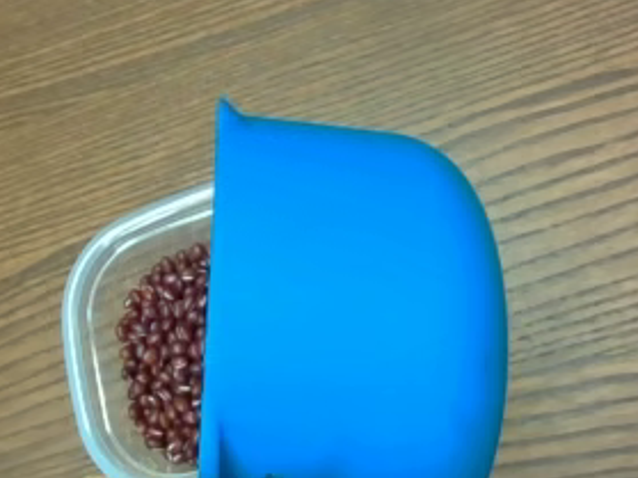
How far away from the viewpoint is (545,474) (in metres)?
0.31

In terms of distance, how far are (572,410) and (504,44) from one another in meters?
0.17

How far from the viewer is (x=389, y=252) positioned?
0.11m

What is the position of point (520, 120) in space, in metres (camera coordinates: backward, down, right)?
(-0.346, -0.053, 0.088)

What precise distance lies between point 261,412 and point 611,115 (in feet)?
0.94

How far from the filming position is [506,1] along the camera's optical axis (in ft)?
1.19

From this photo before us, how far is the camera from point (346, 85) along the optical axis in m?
0.37

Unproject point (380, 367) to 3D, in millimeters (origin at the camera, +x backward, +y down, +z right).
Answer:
(-101, 17, 8)

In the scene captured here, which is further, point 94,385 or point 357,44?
point 357,44

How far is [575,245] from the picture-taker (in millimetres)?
328

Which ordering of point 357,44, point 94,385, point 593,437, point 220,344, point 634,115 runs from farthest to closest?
point 357,44 > point 634,115 > point 593,437 > point 94,385 > point 220,344

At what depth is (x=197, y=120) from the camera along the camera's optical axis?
1.245 ft

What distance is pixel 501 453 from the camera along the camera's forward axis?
31.2 cm

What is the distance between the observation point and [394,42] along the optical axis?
369 mm

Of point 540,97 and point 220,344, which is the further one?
point 540,97

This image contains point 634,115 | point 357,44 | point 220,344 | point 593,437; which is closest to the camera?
point 220,344

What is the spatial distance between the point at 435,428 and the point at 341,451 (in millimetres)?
14

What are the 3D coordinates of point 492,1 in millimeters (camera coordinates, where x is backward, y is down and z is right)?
(-364, -112, 80)

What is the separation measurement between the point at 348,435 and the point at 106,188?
308mm

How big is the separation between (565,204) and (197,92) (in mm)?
185

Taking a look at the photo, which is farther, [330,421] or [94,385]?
[94,385]

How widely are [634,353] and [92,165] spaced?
0.884 ft

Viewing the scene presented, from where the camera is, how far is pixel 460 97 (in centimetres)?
35.5
